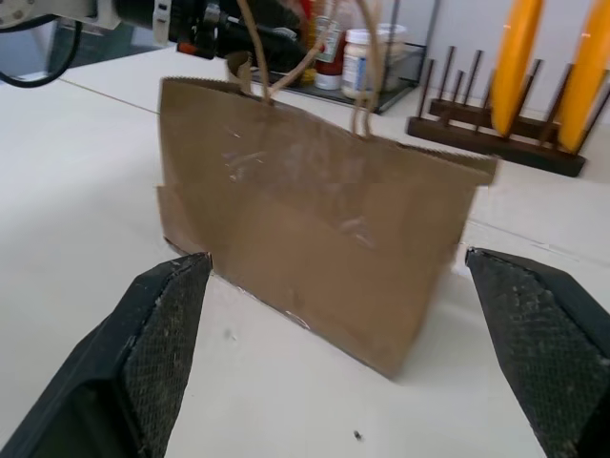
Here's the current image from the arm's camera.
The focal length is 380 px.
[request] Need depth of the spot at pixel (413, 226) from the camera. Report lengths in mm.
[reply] I'd estimate 186 millimetres.
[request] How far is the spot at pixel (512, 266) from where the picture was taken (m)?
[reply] It's about 0.083 metres away.
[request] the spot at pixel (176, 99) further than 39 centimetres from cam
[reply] no
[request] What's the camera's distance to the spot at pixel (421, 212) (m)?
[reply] 0.182 metres.
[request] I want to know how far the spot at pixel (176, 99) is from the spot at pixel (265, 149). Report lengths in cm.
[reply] I get 7.2 centimetres.
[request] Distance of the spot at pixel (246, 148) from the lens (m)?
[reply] Approximately 0.226 metres.
